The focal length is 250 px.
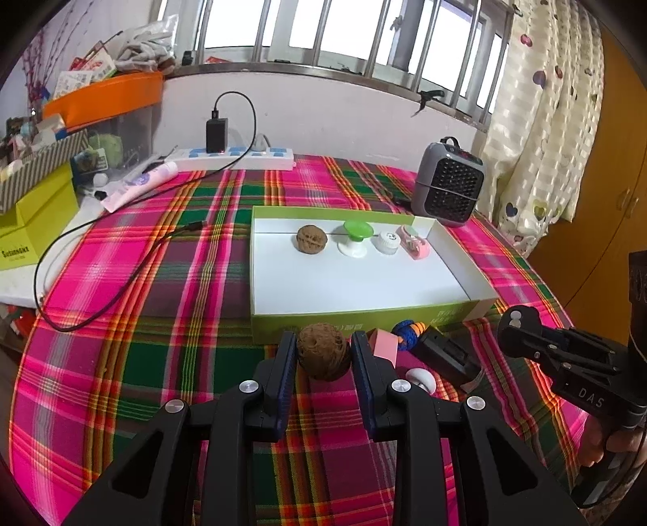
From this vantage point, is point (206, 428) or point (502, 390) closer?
point (206, 428)

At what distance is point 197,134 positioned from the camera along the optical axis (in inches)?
19.16

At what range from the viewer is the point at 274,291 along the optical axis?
0.708ft

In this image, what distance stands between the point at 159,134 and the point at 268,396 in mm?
676

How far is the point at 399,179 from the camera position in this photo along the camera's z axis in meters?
0.530

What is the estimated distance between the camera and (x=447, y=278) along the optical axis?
27.5 centimetres

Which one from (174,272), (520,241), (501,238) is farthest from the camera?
(520,241)

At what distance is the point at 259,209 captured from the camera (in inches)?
10.04

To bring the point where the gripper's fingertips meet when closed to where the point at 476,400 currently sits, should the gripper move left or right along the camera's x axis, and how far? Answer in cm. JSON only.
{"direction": "right", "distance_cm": 5.1}

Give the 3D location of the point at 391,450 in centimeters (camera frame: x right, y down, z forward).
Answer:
(4.5, 11.8, 13.1)

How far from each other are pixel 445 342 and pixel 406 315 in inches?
1.68

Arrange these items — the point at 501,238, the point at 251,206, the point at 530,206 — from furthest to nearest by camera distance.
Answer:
the point at 530,206
the point at 501,238
the point at 251,206

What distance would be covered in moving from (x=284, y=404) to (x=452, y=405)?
2.28 inches

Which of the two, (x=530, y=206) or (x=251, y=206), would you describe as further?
(x=530, y=206)

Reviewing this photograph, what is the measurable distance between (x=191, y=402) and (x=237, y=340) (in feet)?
0.197

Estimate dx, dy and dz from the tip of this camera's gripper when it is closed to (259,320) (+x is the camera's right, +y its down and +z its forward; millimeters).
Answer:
(-41, -5, 25)

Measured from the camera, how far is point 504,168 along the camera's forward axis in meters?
0.593

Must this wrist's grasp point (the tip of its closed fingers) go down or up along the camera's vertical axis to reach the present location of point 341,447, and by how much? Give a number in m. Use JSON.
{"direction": "down", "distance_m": 0.075}

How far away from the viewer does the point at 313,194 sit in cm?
37.3

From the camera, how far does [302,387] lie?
159mm

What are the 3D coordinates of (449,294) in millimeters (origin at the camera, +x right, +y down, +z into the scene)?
(142, 22, 255)

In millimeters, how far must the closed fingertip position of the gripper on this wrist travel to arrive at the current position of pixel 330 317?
37

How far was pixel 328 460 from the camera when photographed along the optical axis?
123 mm

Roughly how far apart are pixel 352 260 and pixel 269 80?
0.493 meters

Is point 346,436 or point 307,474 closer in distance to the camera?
point 307,474

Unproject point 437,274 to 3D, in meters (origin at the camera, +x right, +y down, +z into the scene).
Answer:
(0.137, 0.000, 0.278)

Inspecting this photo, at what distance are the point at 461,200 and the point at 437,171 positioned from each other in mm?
66
